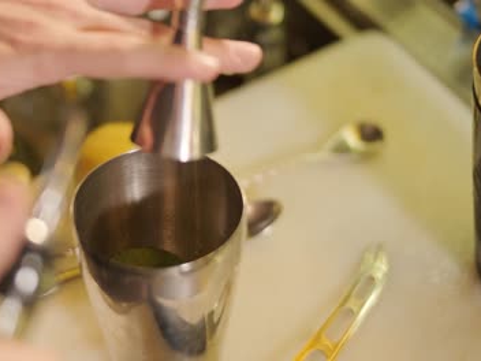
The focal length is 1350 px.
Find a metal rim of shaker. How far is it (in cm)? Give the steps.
Pixel: (161, 268)
Endpoints: (71, 226), (245, 230)
Size in pixels = √((245 − 71)² + (230 − 226)²) = 174 px
Real size ≈ 8.1 cm
Depth = focal length × real size ÷ size in pixels = 1350 × 8.1 ÷ 174 = 62.8 cm
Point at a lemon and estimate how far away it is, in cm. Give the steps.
Pixel: (104, 145)
Endpoints: (75, 171), (131, 123)
Size in pixels = √((131 − 75)² + (171 − 123)²) = 74 px
Real size ≈ 4.4 cm
Depth = focal length × real size ÷ size in pixels = 1350 × 4.4 ÷ 74 = 80.3 cm
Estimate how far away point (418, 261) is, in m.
0.775
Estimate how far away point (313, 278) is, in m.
0.772
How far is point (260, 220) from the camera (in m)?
0.797
